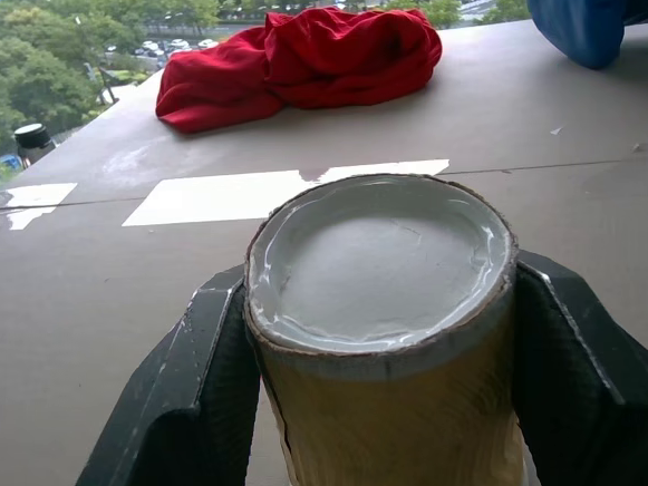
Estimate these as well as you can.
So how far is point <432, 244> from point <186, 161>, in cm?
30.5
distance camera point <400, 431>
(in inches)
2.8
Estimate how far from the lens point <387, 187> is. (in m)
0.098
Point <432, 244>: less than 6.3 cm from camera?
no
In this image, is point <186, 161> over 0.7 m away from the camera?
no
